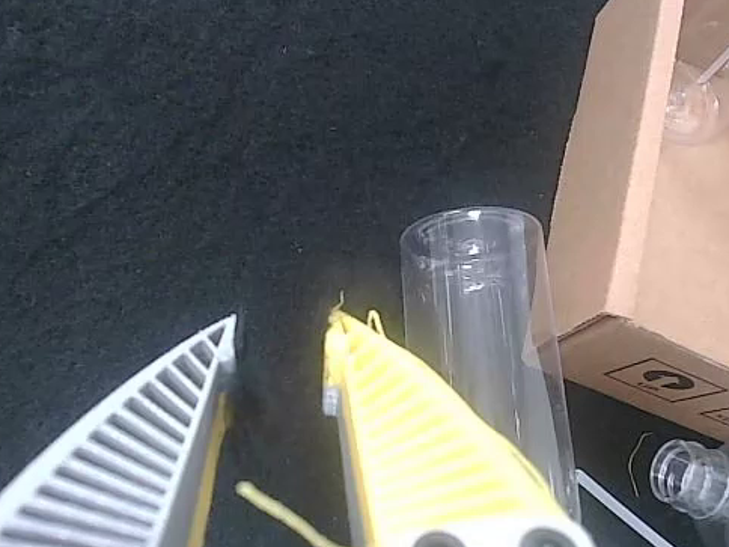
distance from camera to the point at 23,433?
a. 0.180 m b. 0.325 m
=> a.
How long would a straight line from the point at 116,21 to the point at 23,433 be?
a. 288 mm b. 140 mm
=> b.
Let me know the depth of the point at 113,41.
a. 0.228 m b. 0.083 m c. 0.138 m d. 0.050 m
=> a.
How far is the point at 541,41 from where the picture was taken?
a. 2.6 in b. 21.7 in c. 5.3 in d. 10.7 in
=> d.
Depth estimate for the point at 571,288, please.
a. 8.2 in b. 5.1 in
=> a.
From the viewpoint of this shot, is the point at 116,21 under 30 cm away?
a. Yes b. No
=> a.
